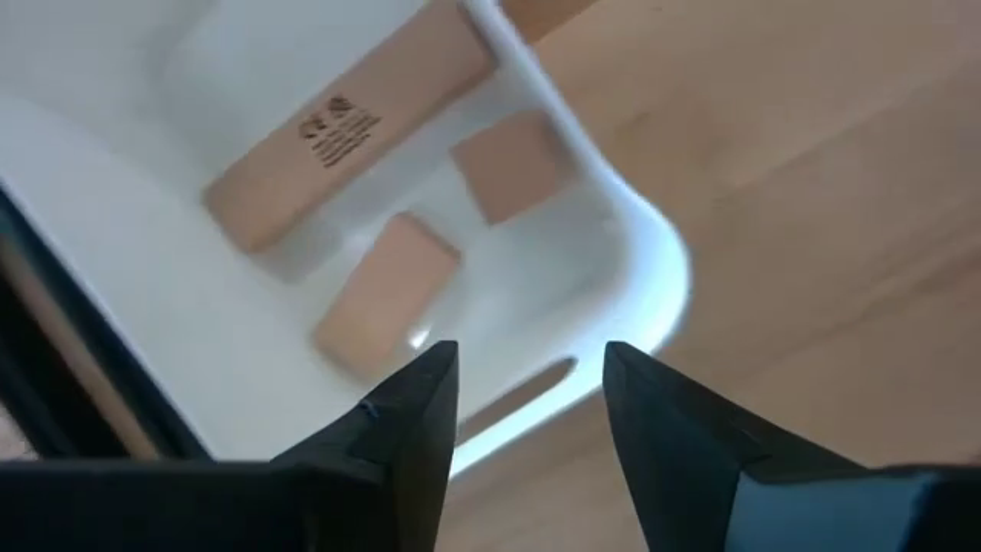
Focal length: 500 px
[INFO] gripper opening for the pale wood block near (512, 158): 1.4 inches.
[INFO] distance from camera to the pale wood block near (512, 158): 6.6 inches.
